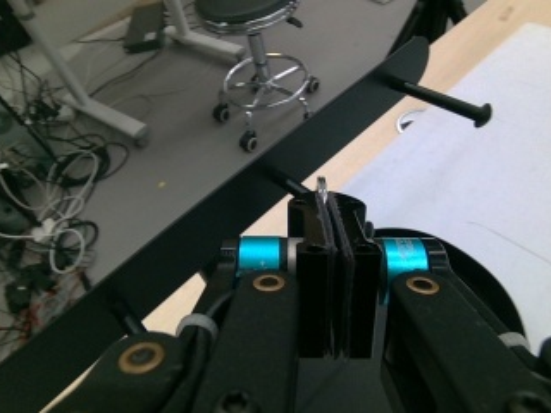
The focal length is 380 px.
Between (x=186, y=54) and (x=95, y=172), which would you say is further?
(x=186, y=54)

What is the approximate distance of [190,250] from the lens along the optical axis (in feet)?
0.396

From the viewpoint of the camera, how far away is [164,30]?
1.940 meters

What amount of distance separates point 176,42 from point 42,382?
210.5 cm

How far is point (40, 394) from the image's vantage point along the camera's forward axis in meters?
0.107

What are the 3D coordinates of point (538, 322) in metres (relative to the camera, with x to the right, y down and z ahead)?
(0.188, 0.083, 0.258)

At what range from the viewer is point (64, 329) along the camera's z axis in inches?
4.10

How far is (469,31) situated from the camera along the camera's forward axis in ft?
1.701

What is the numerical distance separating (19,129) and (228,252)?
1.545 meters

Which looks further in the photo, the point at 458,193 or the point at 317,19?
the point at 317,19

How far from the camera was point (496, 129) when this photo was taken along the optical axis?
1.230ft

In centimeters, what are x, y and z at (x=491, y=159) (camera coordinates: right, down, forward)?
(21.0, -4.6, 35.4)

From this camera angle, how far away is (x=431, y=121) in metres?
0.398

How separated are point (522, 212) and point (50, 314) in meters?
1.215

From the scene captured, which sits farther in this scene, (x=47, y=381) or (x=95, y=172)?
(x=95, y=172)

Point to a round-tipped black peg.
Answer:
(448, 98)

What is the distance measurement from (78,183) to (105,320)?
58.43 inches

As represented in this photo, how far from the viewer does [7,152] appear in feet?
4.367
